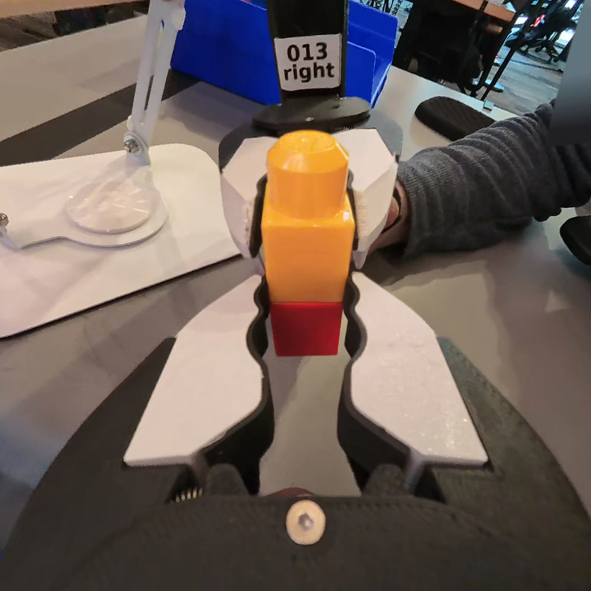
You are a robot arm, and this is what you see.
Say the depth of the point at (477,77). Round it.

1.93 metres

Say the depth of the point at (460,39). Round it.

1.65 metres

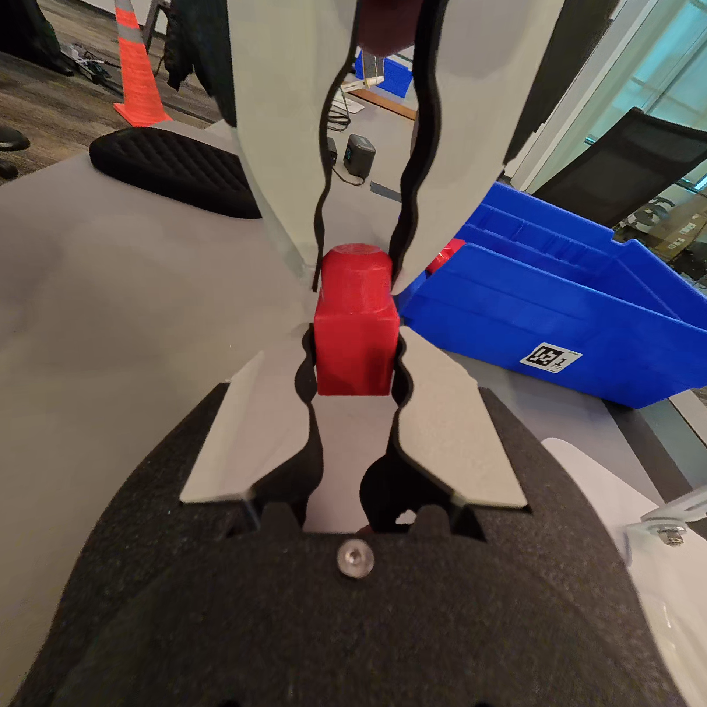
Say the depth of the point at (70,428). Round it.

0.15 metres

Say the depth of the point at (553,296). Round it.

0.21 metres

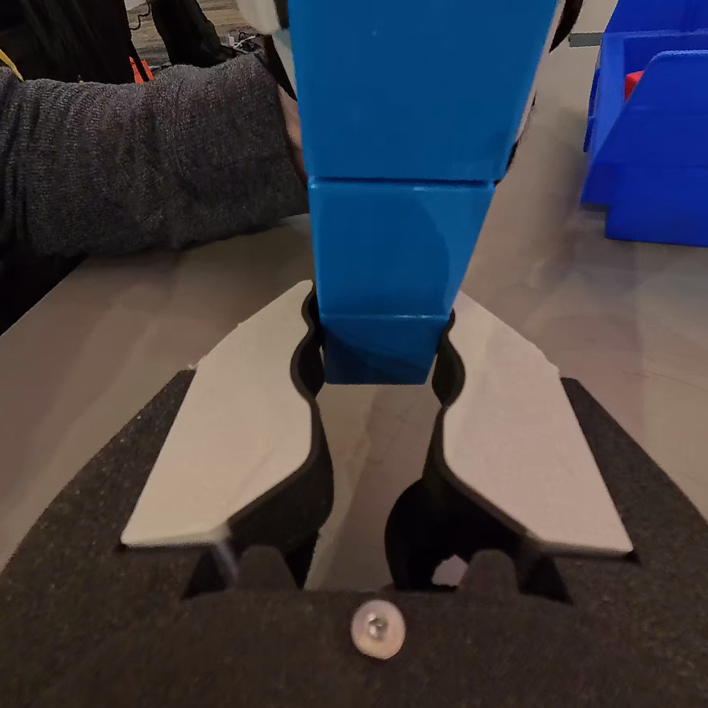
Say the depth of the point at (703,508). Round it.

0.16 metres

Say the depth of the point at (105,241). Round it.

0.31 metres

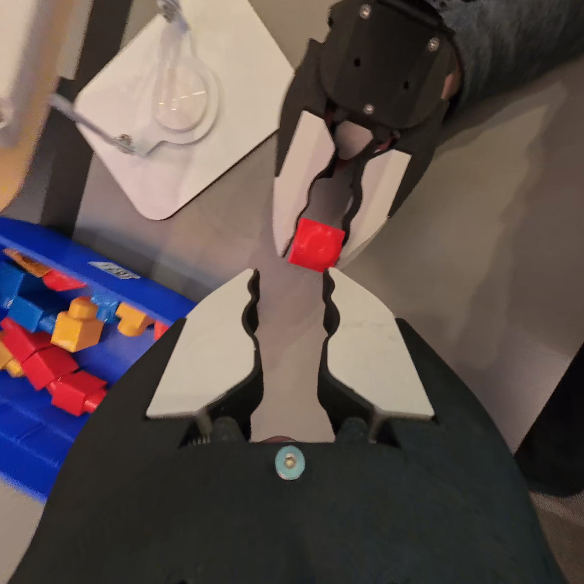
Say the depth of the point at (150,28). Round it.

0.26 metres

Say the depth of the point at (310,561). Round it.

0.04 metres

